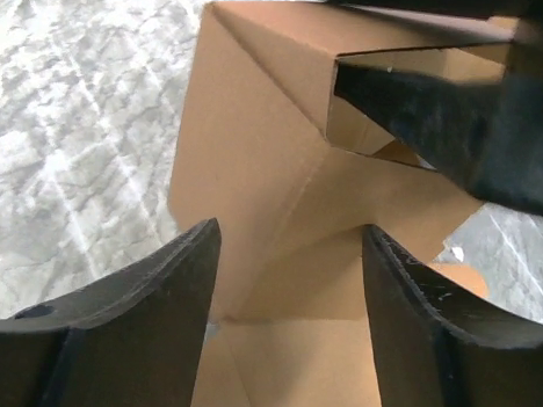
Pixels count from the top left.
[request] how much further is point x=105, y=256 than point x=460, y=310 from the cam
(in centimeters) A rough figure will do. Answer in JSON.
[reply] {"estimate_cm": 12}
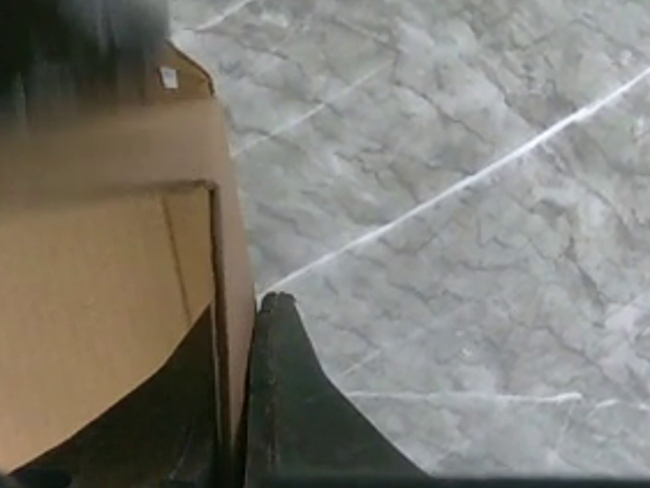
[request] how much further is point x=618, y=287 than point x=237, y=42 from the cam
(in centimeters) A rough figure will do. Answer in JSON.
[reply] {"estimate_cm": 6}
